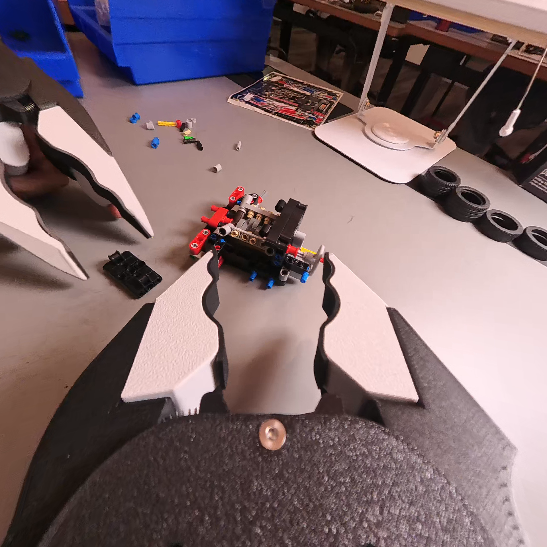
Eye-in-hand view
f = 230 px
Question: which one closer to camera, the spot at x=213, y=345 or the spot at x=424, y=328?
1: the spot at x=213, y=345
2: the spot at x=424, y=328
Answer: 1

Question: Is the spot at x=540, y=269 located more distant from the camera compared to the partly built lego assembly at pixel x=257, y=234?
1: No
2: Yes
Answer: 2

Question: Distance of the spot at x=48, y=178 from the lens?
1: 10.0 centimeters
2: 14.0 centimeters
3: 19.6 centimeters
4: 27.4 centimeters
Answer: 3

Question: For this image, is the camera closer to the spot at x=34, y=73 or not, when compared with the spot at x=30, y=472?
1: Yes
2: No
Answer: 2

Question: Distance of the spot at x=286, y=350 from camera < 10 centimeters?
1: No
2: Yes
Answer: 1

